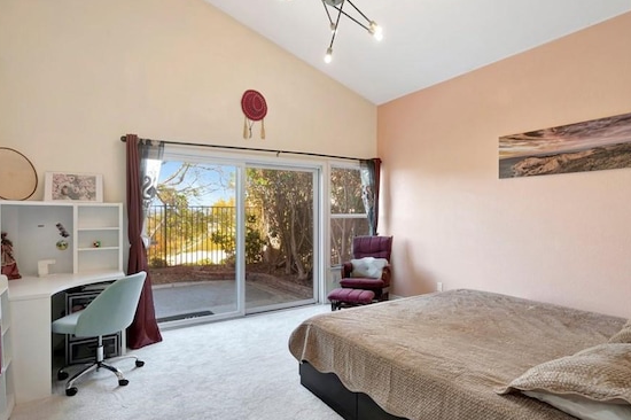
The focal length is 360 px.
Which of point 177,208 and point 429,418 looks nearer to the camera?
point 429,418

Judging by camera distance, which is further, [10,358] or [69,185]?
[69,185]

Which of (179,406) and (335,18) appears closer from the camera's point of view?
(179,406)

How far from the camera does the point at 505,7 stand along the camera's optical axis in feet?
10.4

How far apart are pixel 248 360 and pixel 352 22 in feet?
11.5

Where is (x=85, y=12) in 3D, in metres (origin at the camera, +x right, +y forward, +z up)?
(-2.24, 3.48, 1.92)

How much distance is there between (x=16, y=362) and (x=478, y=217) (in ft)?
14.2

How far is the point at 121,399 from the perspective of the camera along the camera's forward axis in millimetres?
2464

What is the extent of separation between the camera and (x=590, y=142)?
3148mm

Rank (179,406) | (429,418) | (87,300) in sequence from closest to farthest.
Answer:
1. (429,418)
2. (179,406)
3. (87,300)

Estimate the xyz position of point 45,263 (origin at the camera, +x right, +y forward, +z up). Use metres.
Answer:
(-2.43, 3.20, -0.48)

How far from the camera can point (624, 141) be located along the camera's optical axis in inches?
116

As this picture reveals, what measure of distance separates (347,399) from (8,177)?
10.9 ft

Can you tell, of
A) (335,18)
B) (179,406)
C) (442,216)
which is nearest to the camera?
(179,406)

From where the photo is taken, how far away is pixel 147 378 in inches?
110

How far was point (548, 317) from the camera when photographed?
2612 mm

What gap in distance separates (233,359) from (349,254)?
2.61m

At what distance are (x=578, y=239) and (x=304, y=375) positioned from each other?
106 inches

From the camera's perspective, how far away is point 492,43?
361 cm

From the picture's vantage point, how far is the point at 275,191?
4793 mm

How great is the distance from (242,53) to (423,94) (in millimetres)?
2355

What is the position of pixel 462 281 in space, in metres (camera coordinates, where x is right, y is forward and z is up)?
(1.74, 4.21, -0.85)

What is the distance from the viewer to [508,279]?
148 inches
